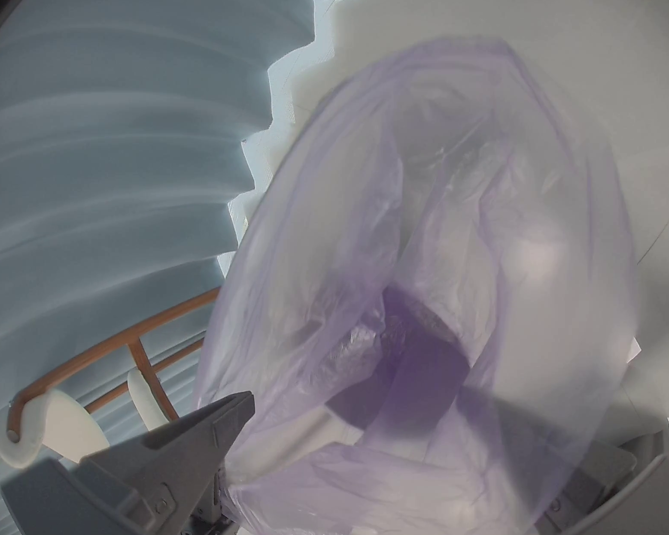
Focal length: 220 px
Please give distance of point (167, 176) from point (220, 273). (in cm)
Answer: ~40.1 centimetres
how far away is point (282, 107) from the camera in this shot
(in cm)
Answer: Point (282, 107) sits about 46.1 centimetres away.
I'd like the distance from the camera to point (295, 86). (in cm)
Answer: I'd say 42.7 centimetres.
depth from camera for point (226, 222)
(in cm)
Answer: 61.5 centimetres, roughly.
